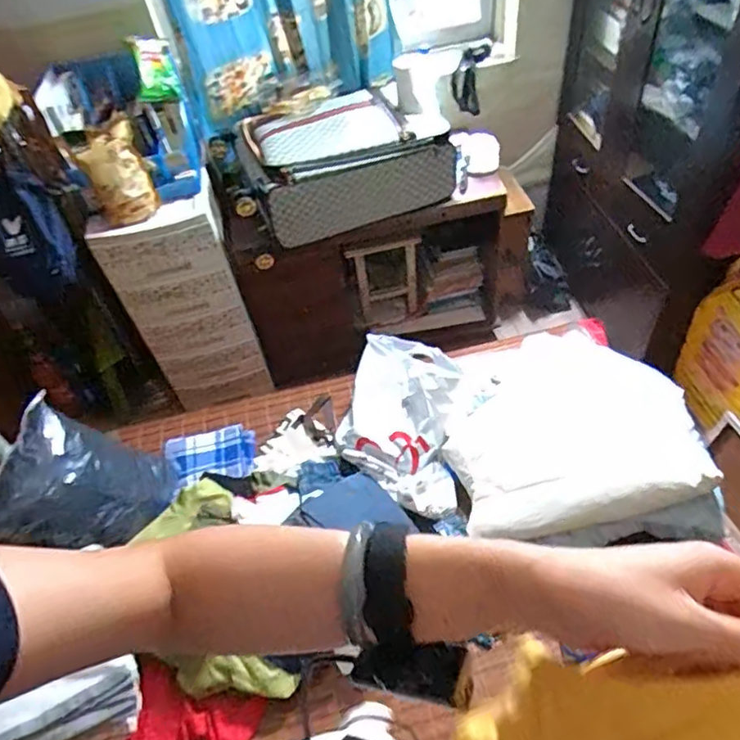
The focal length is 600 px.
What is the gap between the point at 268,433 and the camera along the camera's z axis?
1.663m

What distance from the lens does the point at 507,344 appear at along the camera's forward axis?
5.549ft

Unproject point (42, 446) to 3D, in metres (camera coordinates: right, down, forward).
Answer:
(-0.725, 0.168, 1.356)

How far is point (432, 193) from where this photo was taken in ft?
5.476

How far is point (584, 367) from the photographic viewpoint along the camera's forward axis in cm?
157.5

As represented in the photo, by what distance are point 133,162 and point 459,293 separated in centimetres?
110.4

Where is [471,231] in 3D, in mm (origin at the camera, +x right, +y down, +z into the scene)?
(322, -438, 1863)

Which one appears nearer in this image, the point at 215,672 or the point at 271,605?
the point at 271,605

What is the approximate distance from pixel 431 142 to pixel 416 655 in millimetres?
1366

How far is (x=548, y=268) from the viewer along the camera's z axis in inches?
80.19

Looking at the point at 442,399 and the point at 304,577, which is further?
the point at 442,399

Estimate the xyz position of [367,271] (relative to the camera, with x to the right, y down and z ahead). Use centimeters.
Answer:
(-0.6, -31.5, 189.3)

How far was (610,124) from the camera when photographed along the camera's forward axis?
1.649 meters

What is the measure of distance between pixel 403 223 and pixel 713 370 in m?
0.986

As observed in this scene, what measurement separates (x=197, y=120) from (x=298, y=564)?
145.9 centimetres

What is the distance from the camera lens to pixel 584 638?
0.324 m

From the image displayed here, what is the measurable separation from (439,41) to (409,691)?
64.48 inches

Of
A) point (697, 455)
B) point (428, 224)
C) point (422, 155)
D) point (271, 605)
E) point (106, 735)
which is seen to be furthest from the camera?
point (428, 224)

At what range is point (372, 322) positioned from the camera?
2084 mm

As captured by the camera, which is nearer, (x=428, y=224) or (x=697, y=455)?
(x=697, y=455)

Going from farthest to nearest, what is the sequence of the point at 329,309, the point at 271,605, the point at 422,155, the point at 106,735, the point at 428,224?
the point at 329,309
the point at 428,224
the point at 422,155
the point at 106,735
the point at 271,605

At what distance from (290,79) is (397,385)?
859 millimetres

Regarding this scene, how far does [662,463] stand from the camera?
137.8cm
